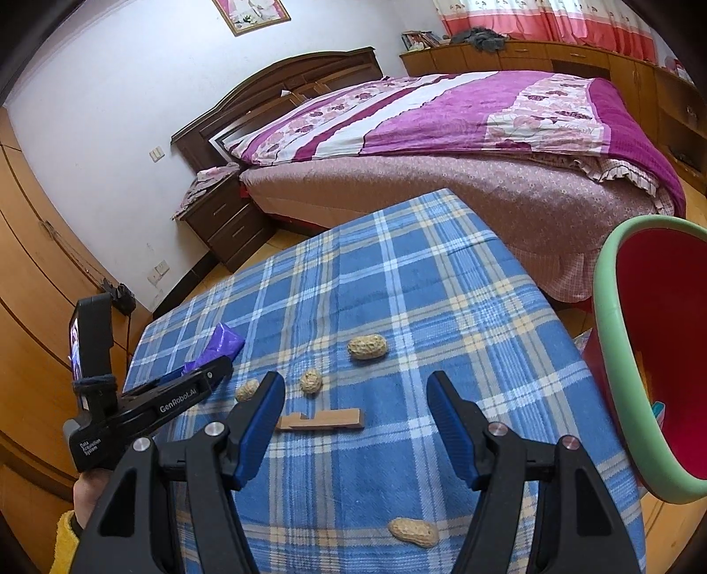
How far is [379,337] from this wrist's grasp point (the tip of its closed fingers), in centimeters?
6.5

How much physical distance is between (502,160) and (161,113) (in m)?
1.99

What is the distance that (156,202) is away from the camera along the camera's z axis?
136.1 centimetres

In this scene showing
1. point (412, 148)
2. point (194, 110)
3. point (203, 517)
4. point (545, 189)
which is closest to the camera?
point (203, 517)

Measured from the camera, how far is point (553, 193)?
0.38 meters

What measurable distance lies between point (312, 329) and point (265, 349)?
5.2 cm

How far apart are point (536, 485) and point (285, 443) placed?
0.549 ft

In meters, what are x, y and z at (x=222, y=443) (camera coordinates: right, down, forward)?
(-0.040, 0.041, 0.067)

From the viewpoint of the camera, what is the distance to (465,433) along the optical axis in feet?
0.23

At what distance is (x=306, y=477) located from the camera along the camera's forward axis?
6.03 inches

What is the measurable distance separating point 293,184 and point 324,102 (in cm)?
109.8

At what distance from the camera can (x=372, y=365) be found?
0.19 meters

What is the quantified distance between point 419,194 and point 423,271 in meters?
0.49

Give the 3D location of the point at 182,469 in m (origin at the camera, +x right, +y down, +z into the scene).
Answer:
(-0.051, 0.048, 0.057)

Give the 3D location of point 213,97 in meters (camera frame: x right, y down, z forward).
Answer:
(-1.002, -1.485, 1.295)

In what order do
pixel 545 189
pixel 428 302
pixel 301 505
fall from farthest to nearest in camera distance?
pixel 545 189
pixel 428 302
pixel 301 505

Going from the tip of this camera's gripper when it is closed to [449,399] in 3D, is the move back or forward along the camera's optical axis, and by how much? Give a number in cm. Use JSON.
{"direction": "back", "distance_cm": 4.2}

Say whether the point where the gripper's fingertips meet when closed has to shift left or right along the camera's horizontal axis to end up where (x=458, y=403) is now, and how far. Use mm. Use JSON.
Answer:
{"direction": "right", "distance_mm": 35}

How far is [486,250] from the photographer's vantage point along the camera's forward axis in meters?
0.22

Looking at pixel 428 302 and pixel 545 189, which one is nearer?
pixel 428 302

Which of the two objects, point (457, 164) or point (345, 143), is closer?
point (457, 164)

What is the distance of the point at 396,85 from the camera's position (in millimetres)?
1520

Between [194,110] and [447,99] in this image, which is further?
[194,110]

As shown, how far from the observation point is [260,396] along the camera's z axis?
9.3 centimetres

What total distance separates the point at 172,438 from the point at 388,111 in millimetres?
1329

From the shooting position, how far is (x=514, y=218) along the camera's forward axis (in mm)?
477

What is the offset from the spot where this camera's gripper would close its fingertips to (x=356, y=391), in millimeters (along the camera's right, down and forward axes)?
(0, 23, 54)
